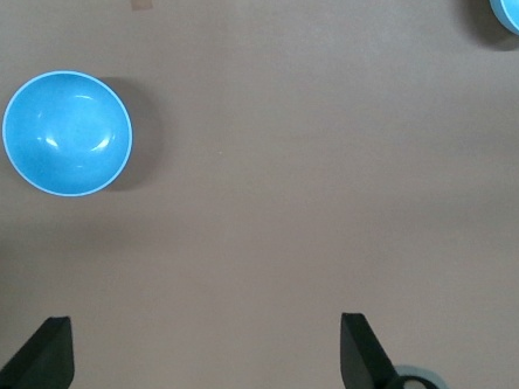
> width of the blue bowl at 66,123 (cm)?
approximately 13.3 cm
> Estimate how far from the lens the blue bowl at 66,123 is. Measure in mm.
approximately 520 mm
